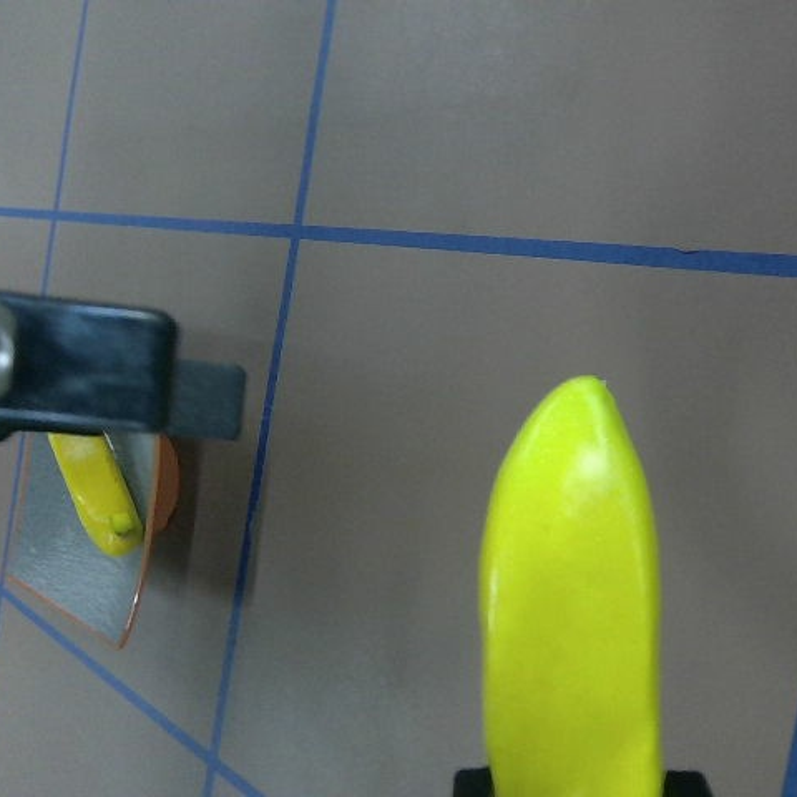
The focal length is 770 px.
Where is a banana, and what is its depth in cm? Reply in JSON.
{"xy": [90, 472], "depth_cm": 58.8}
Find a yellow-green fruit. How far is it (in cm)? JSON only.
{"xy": [570, 585], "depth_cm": 13.7}
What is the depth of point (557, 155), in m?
0.425
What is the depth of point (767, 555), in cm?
34.4
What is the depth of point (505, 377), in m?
0.437
